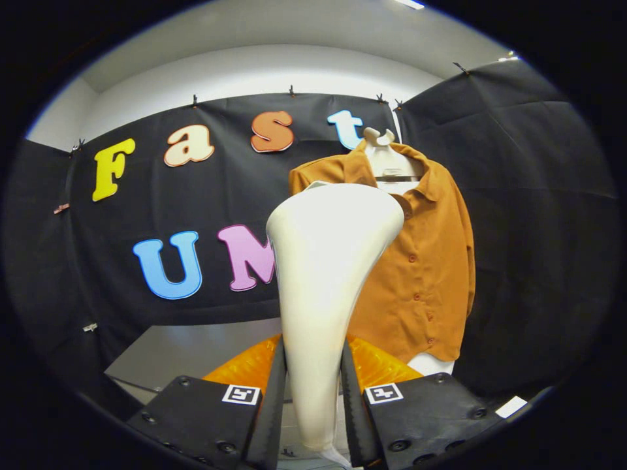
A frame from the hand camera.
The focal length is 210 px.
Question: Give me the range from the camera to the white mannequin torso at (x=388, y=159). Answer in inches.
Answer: 16.5 in

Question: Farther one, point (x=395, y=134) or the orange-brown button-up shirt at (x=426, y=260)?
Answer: point (x=395, y=134)

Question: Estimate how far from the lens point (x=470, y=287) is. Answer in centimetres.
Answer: 47.0 cm

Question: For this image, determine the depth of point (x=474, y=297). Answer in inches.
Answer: 29.8 in

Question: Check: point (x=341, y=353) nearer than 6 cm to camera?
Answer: no

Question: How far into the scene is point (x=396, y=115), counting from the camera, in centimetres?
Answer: 110.2 cm

